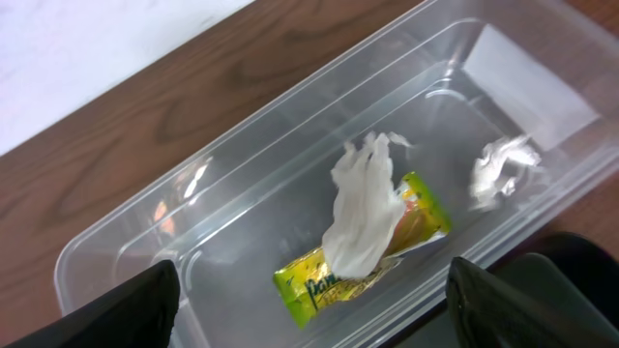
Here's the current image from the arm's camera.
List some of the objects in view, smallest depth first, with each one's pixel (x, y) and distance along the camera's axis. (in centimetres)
1. white paper piece: [548, 110], 20.0 cm
2. crumpled white tissue: [368, 209], 20.1 cm
3. yellow green candy wrapper: [308, 285], 22.1 cm
4. white paper piece: [487, 181], 23.5 cm
5. clear plastic container: [454, 77], 26.0 cm
6. white paper piece: [57, 56], 29.9 cm

